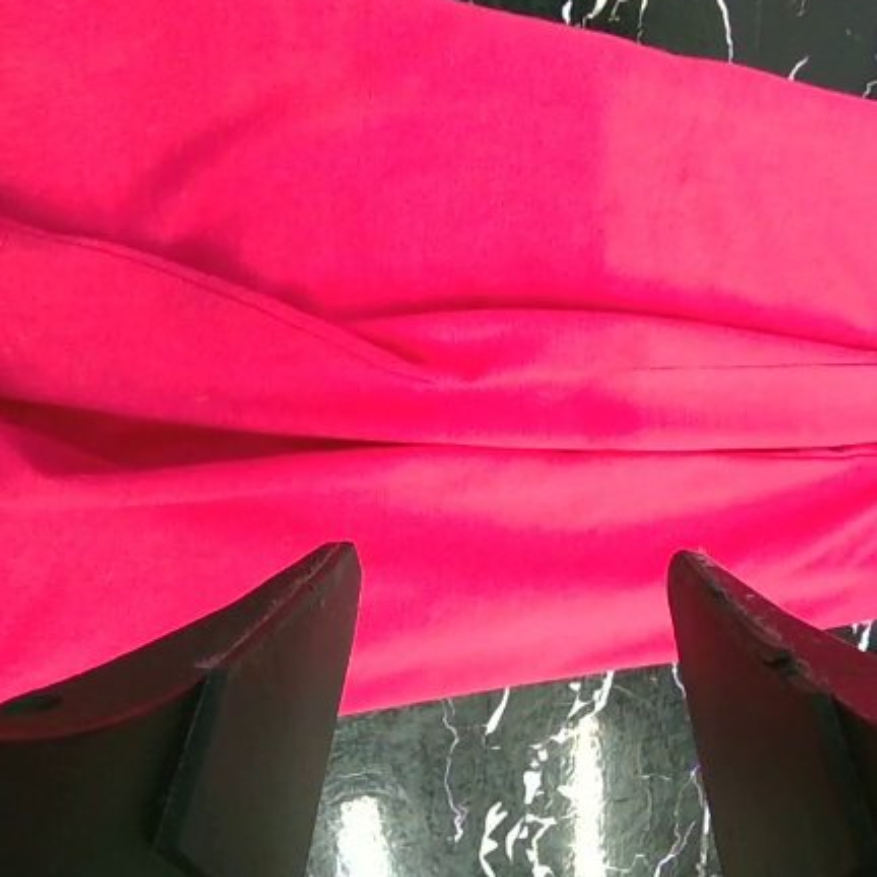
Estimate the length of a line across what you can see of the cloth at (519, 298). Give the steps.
Physical size ≈ 20.8 cm
Edge pixels: (519, 19), (519, 683)
Apparent size = 683 - 19 = 664 px
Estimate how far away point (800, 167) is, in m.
0.27
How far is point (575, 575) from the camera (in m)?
0.27
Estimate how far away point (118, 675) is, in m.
0.08
